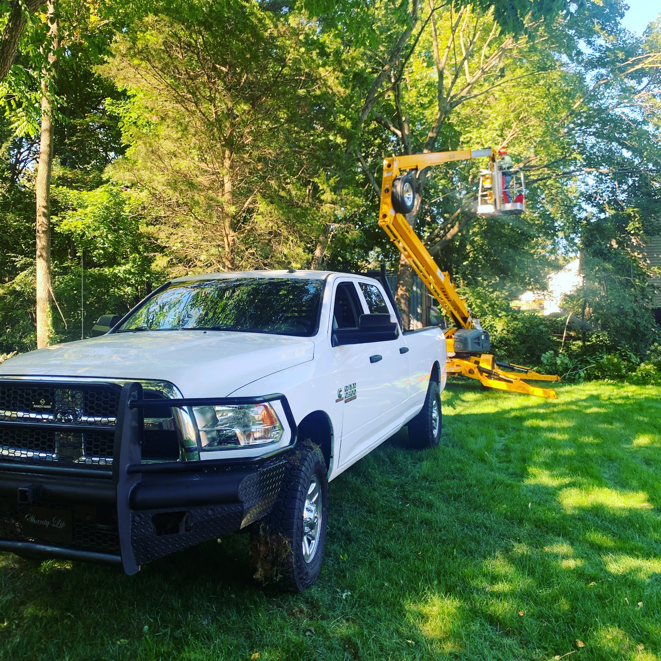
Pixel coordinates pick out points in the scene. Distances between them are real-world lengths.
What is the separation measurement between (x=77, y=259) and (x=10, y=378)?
19457mm

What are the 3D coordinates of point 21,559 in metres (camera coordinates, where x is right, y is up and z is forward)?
(-2.02, -1.49, 3.94)

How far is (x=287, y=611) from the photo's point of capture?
3385mm

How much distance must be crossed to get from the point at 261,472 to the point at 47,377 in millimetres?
1199

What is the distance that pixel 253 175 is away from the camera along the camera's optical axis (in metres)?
11.6

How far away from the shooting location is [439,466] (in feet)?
20.9

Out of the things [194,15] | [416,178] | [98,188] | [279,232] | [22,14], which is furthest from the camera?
[98,188]

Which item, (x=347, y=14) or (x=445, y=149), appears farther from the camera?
(x=445, y=149)

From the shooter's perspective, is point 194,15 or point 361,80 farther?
point 361,80

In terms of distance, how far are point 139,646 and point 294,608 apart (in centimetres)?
86

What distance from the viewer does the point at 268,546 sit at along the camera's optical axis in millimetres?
3338

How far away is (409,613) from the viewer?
3.37 meters

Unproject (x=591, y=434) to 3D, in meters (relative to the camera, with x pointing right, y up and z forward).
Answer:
(3.52, -1.40, 8.14)

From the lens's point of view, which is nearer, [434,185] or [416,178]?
[416,178]

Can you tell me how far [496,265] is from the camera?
22297 mm

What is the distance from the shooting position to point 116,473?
2697 millimetres

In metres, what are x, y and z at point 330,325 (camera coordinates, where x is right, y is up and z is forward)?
(0.00, 0.04, 4.46)

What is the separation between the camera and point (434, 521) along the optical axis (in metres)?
4.78

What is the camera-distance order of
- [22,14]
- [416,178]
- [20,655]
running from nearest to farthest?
[20,655], [22,14], [416,178]

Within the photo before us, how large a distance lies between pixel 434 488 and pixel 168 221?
8.80 metres

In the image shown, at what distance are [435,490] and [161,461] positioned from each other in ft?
10.8

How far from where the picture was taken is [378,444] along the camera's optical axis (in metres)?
5.27

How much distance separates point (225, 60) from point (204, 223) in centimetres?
294
